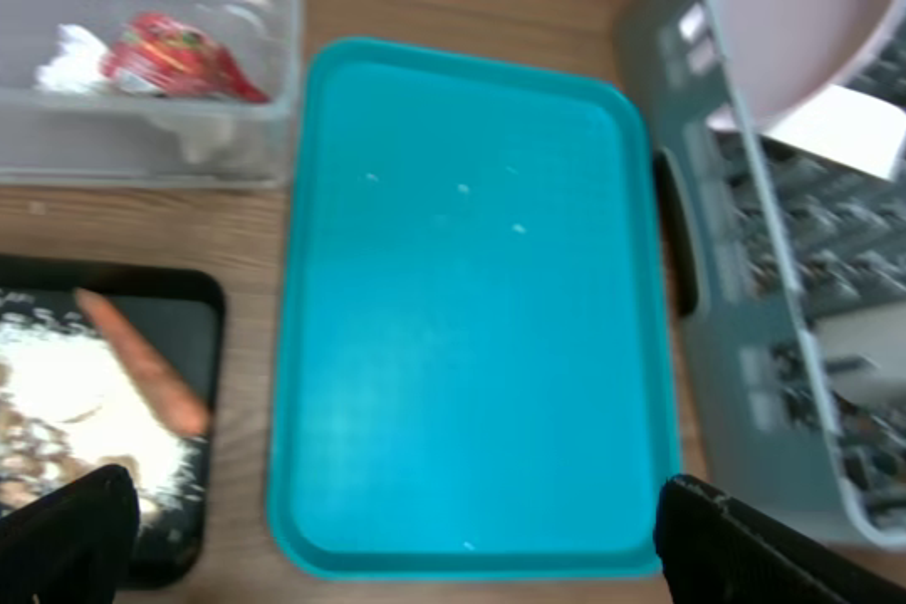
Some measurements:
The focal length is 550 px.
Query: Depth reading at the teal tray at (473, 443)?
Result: 0.39 meters.
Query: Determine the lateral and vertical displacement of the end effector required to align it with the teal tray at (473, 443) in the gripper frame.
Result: Right 0.05 meters / down 0.19 meters.
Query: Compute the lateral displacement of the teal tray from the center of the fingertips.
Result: Right 0.05 meters.
